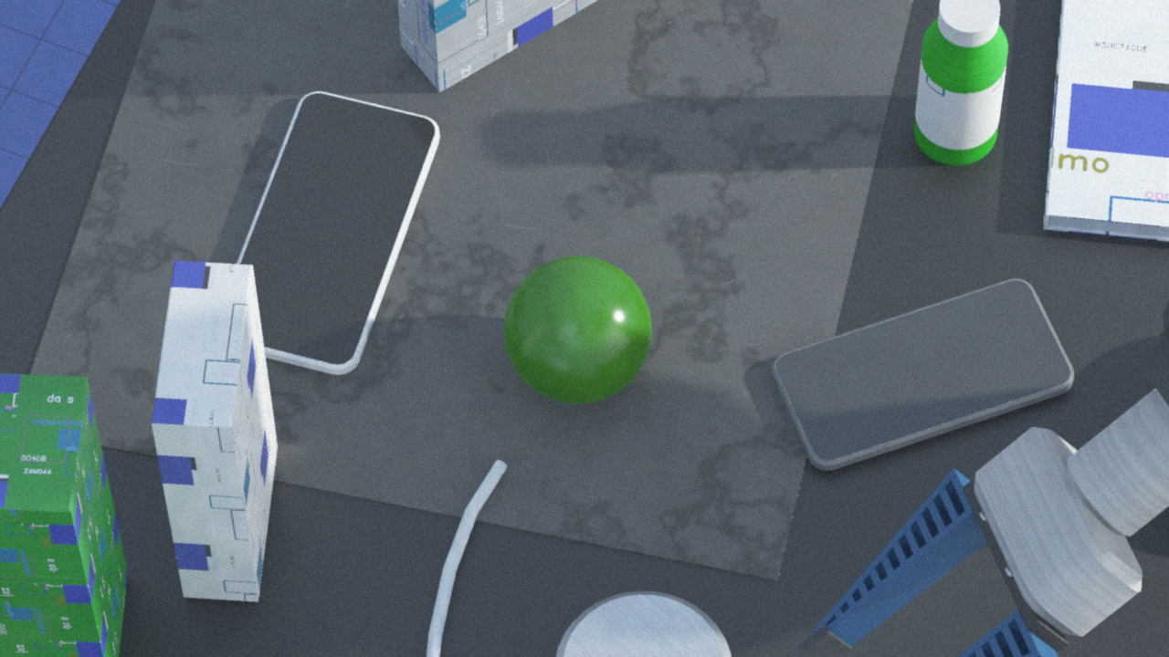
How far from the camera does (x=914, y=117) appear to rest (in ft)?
7.64

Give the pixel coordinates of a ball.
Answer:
(577, 329)

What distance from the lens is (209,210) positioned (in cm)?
230.3

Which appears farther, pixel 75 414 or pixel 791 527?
pixel 791 527

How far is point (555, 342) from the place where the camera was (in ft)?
7.18

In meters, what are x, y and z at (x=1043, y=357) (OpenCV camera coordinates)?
(0.230, 0.014, 2.245)

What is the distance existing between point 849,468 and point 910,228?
0.14 metres

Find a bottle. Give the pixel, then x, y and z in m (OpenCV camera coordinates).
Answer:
(961, 82), at (0.189, -0.123, 2.249)

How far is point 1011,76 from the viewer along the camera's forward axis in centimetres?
234.3

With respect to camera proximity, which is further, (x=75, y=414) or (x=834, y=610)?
(x=75, y=414)

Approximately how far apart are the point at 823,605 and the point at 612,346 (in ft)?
0.53

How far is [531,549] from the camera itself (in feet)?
7.23

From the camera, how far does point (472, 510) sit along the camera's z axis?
2.21 m

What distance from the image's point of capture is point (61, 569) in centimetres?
204.4

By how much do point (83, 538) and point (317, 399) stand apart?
0.774ft

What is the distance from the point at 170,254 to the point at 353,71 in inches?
5.66

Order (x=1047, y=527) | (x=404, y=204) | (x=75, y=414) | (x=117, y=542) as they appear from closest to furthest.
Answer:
(x=1047, y=527), (x=75, y=414), (x=117, y=542), (x=404, y=204)

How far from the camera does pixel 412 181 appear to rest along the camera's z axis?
2301mm

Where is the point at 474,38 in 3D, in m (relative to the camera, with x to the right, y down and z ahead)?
(-0.057, -0.150, 2.318)
